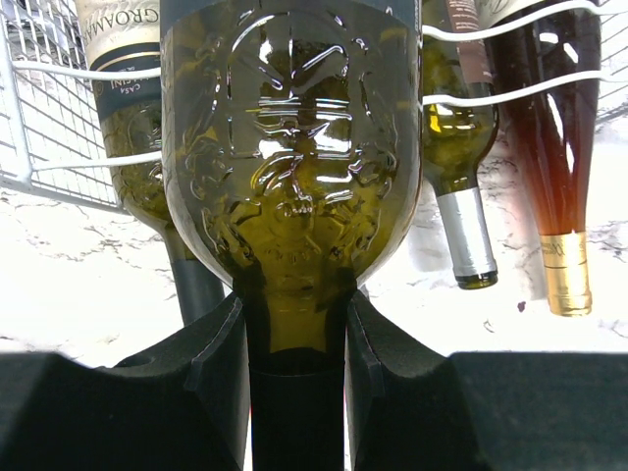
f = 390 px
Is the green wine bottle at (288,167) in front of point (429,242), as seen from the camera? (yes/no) yes
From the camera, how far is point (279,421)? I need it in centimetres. approximately 10.3 centimetres
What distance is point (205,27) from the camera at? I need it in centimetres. approximately 8.0 centimetres
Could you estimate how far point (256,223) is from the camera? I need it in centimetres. approximately 8.6 centimetres
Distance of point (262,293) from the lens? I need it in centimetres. approximately 9.7 centimetres
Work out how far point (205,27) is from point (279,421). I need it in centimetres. approximately 9.7 centimetres
